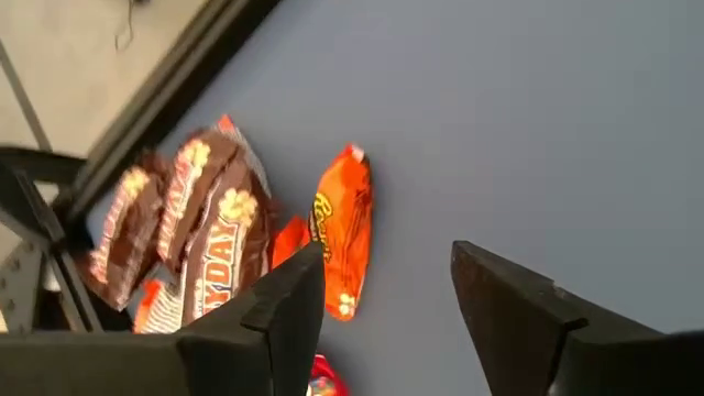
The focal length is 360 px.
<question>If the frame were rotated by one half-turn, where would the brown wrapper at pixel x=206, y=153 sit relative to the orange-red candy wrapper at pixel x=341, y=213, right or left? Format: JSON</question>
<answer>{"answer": "right"}</answer>
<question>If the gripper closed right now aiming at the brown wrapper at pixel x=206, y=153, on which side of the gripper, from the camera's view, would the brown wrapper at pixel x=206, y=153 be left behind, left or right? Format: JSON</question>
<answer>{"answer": "left"}</answer>
